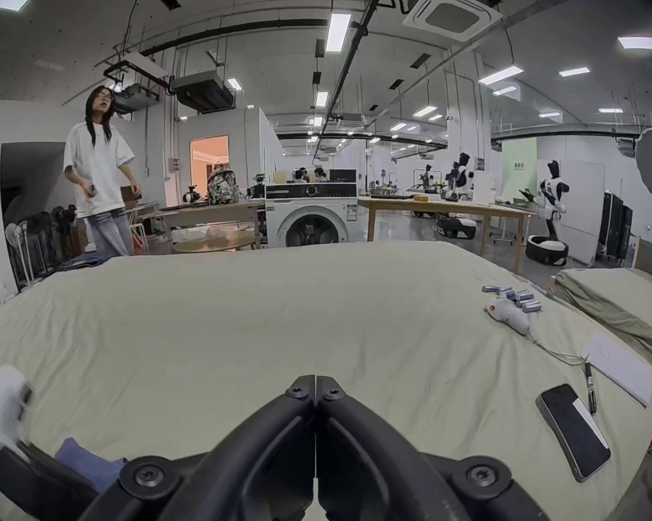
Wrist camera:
Seen from the camera, the spot at pixel (205, 390) lies at a depth of 0.29 metres.
The picture puts the spot at pixel (370, 227) at a depth of 1.66 metres.
From the viewpoint of this photo, the spot at pixel (323, 102) is 6.26 metres away.
The spot at pixel (239, 211) has a depth from the camera of 1.58 metres.
A straight line from the spot at pixel (189, 219) to the spot at pixel (239, 211) would be 0.38 metres long.
The spot at pixel (189, 219) sits 1.53 metres from the camera.
The spot at pixel (305, 116) is at a depth of 7.28 metres.
In camera coordinates, the spot at pixel (443, 127) has a depth of 7.05 metres.
